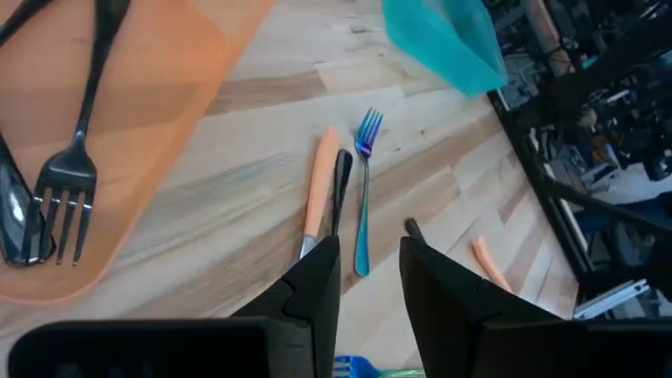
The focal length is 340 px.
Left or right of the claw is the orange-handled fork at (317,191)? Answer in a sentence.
From the hand's current position, the orange-handled fork at (317,191) is to the left.
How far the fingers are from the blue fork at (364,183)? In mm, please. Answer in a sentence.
The separation between the fingertips and the blue fork at (364,183) measures 243 millimetres.
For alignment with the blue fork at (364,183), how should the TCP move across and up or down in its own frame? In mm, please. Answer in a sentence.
The in-plane displacement from the gripper axis to the blue fork at (364,183) amounts to 15 millimetres to the right and 56 millimetres down.
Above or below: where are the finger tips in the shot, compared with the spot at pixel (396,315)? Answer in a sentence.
The finger tips appear above the spot at pixel (396,315) in the shot.
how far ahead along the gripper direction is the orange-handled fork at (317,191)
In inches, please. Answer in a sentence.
The orange-handled fork at (317,191) lies ahead of the gripper tips, along the gripper axis, by 7.2 inches.
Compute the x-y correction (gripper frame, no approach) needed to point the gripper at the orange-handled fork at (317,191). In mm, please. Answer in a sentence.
The in-plane displacement from the gripper axis to the orange-handled fork at (317,191) amounts to 30 millimetres to the left and 45 millimetres down.
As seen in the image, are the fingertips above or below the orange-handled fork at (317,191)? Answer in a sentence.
The fingertips appear below the orange-handled fork at (317,191) in the image.
